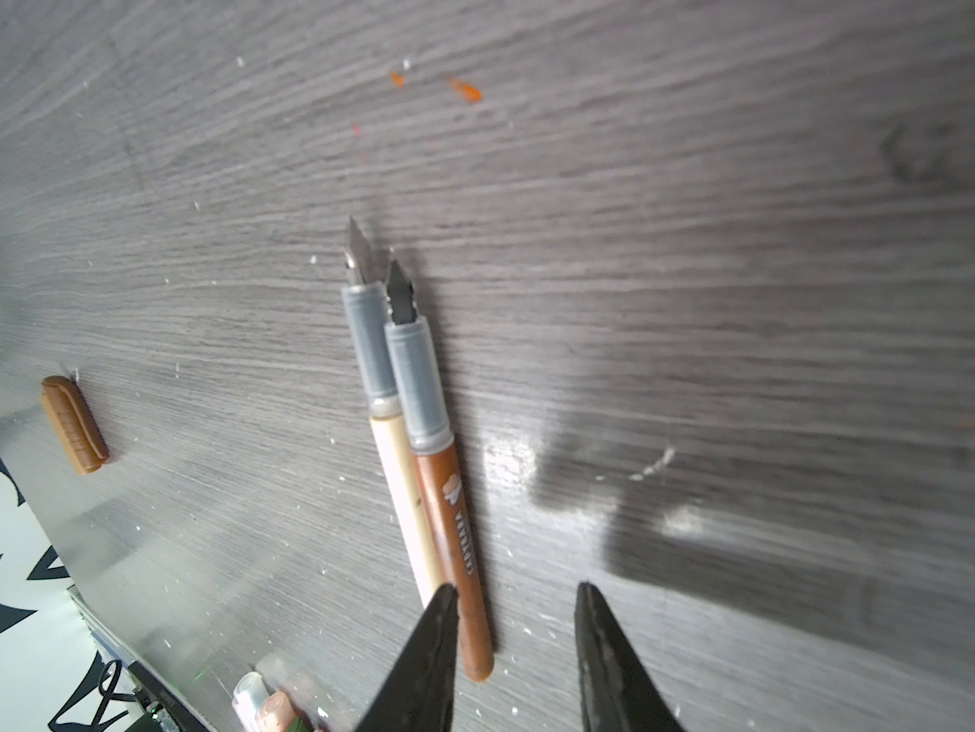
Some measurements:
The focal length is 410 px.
Query: tcp to the brown pen near column 409, row 333 along the approach axis, how far
Result: 1.1 in from the fingertips.
Query: Is the brown pen near column 409, row 333 left or right of the robot hand?
Result: For the brown pen near column 409, row 333, it's left.
Query: Gripper-frame vertical error to the brown pen near column 409, row 333?
Result: Shift 2.0 in up to line up.
